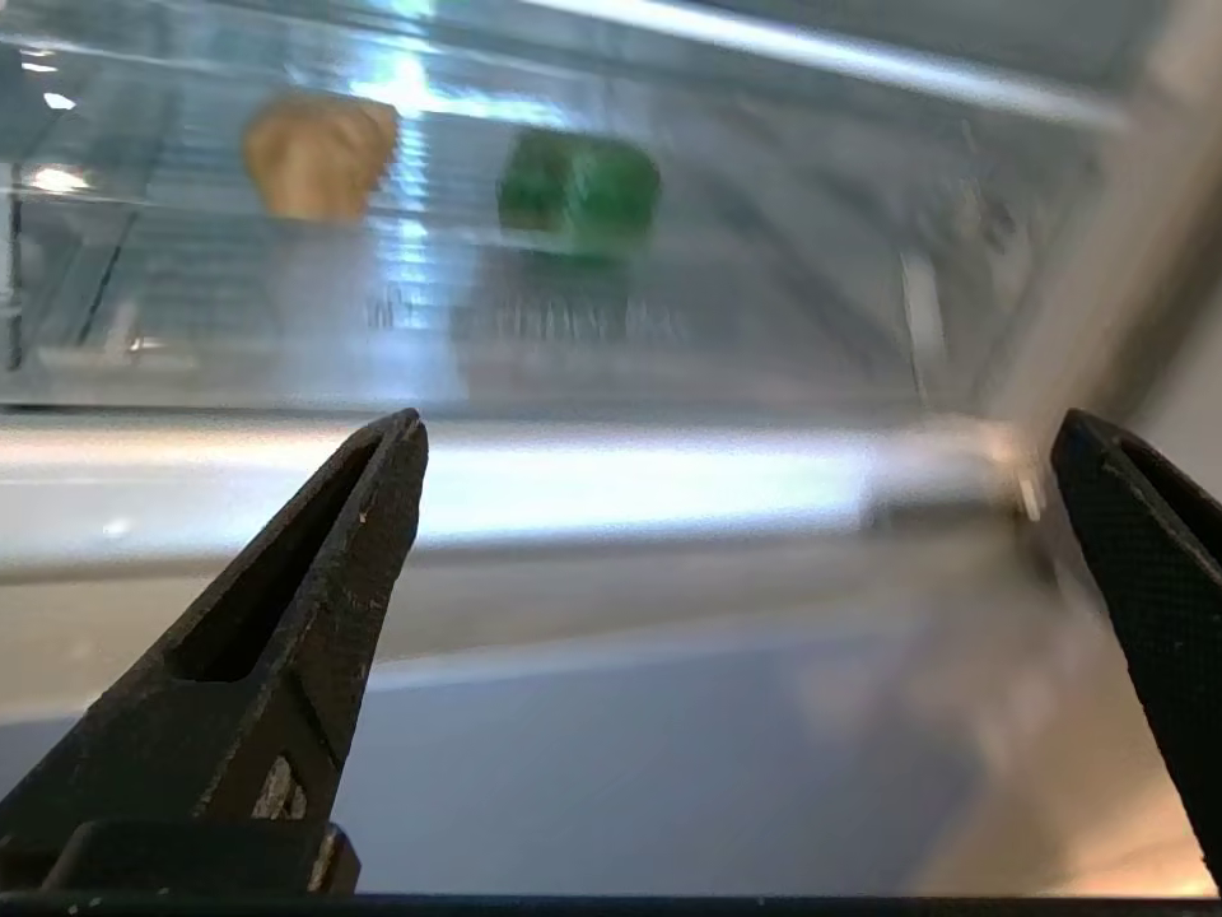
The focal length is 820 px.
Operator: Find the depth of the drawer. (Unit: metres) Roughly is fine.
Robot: 0.28 m
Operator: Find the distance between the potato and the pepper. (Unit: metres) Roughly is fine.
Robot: 0.09 m
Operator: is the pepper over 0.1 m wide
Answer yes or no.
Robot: no
